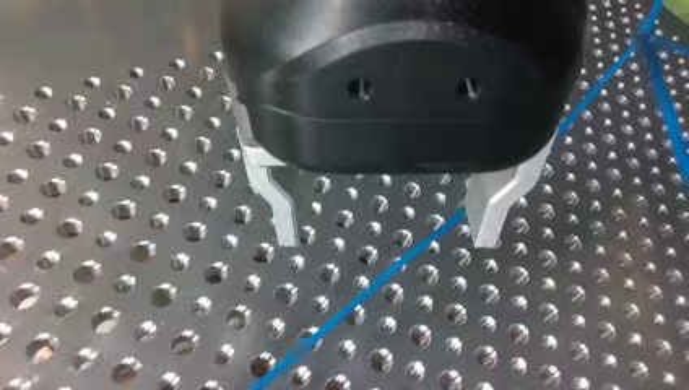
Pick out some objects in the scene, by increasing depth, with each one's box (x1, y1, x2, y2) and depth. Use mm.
blue cord: [637, 41, 689, 179]; 325 mm
blue cord: [557, 46, 634, 136]; 327 mm
blue cord: [639, 0, 663, 41]; 380 mm

